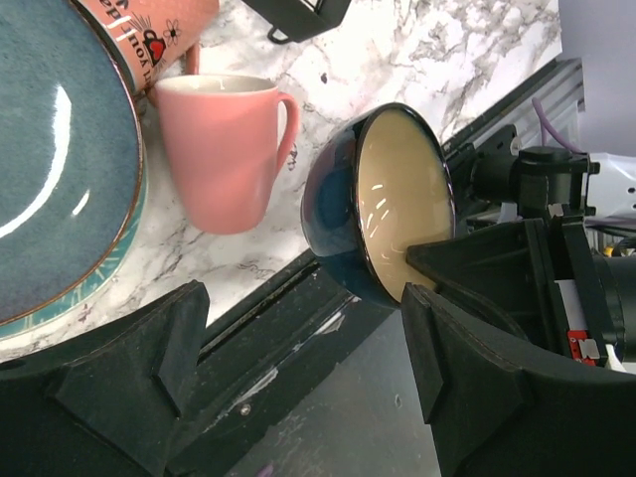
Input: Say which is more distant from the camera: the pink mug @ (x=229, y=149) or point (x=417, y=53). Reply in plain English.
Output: Of the pink mug @ (x=229, y=149) and point (x=417, y=53), the more remote from the camera is point (x=417, y=53).
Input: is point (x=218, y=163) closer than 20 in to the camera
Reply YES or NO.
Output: YES
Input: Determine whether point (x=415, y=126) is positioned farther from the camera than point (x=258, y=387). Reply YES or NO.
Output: NO
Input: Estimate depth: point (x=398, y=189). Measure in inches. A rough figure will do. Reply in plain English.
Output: Point (x=398, y=189) sits 11 in from the camera.
